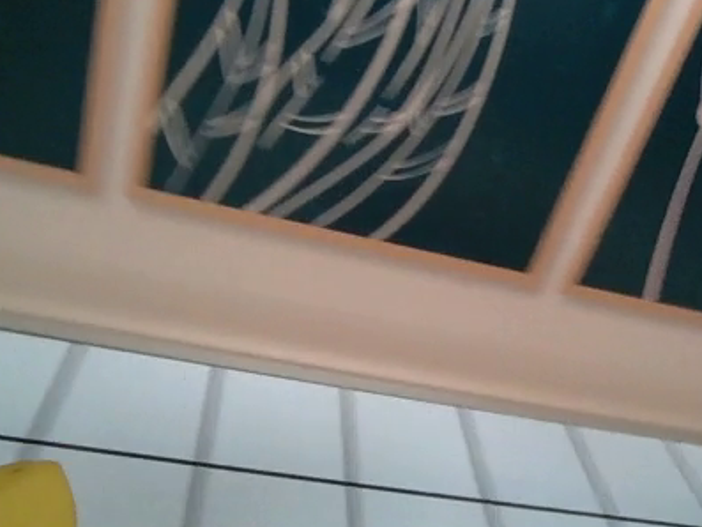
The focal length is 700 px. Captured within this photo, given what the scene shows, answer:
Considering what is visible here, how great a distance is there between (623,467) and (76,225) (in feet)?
1.530

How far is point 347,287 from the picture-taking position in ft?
1.837

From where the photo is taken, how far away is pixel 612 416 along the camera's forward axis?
24.60 inches

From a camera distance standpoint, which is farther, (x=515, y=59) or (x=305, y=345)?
(x=305, y=345)

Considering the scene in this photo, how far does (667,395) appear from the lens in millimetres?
636

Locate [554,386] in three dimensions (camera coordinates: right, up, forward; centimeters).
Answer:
(18.4, -11.1, 62.2)

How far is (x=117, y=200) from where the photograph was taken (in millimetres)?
515

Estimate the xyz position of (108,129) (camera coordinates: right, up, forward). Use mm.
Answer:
(-165, 92, 490)

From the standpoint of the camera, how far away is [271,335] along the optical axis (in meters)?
0.576

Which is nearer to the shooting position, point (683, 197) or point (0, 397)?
point (0, 397)

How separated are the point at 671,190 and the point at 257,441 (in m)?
0.367

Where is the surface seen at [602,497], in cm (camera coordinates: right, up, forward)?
(19.2, -17.9, 52.5)

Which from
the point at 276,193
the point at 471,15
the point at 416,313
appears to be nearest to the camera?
the point at 471,15

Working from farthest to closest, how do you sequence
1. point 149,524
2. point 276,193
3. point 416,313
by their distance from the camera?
point 416,313
point 276,193
point 149,524

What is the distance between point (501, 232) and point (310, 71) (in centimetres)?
19.3

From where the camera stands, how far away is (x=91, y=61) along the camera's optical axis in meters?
0.467

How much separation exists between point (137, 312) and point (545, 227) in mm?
326

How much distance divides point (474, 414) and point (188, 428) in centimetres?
22.9

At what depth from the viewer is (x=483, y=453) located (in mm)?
534

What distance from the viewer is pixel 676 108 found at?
49.9cm

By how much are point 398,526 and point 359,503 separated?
2.9 cm

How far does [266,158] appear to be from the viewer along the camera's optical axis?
0.505 metres

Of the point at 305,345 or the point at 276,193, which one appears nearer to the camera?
the point at 276,193
